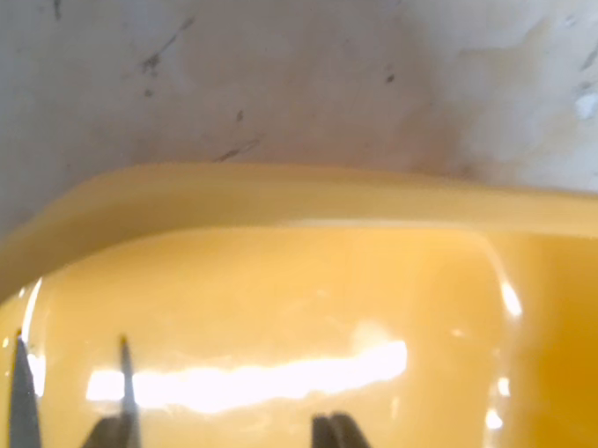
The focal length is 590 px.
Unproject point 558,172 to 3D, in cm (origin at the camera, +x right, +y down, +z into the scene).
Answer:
(7.1, -1.5, 17.2)

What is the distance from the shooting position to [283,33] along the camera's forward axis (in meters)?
0.138

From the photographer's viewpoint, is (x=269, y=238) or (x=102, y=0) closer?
(x=102, y=0)

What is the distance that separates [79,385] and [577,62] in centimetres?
15.1

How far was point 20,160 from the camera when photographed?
12.8 centimetres

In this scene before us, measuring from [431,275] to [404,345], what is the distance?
0.019 meters

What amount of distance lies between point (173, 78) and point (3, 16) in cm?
3.9

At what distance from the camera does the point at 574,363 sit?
6.44 inches

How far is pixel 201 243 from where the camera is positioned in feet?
0.473

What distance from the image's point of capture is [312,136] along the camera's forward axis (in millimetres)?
147

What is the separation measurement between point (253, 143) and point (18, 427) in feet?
0.273

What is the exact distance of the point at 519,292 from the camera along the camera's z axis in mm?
171

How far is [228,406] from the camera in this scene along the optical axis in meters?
0.159

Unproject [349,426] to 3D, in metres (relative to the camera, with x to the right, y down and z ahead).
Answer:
(0.007, 0.027, 0.096)

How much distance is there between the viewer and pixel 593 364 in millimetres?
158

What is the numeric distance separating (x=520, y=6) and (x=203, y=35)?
85 millimetres

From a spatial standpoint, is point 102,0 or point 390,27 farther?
point 390,27

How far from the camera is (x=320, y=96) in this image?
14.5cm

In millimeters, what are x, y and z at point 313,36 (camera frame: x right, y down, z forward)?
(3, -43, 140)

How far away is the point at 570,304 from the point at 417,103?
6.0 cm
